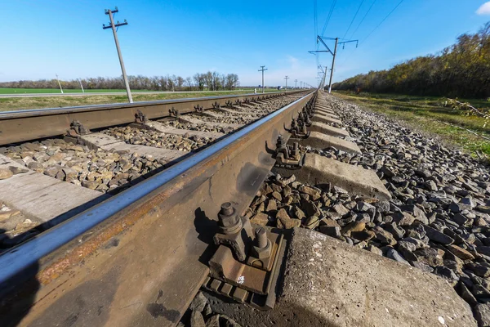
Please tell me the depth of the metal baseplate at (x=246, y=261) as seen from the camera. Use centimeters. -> 49.6 centimeters.
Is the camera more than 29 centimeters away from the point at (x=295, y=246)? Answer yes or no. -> Yes.
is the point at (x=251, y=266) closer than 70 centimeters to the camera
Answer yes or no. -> Yes.
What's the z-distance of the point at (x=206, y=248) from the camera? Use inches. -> 20.0 inches.
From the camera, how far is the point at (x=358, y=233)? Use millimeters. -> 732 millimeters.
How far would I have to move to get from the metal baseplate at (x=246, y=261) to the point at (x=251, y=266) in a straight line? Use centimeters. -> 1.4 centimeters.
